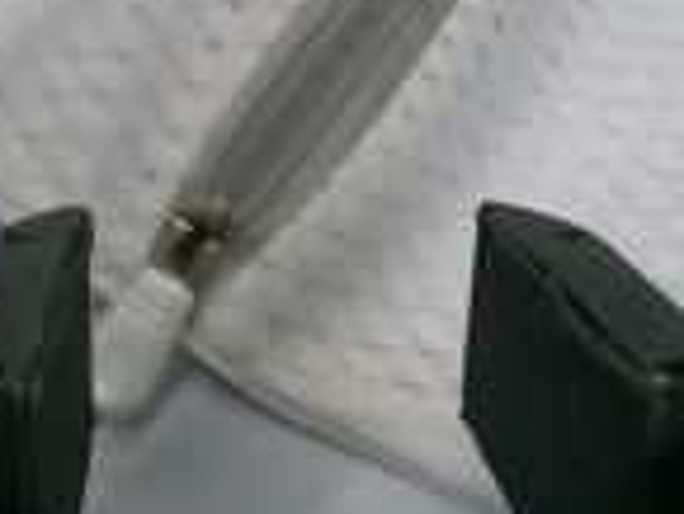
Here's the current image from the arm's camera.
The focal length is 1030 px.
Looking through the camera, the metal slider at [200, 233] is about 4.7 inches away.
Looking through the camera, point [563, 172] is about 6.0 inches away.
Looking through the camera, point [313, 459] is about 5.1 inches away.
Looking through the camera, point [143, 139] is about 5.1 inches away.
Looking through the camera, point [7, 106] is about 5.8 inches away.
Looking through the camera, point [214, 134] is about 4.9 inches away.
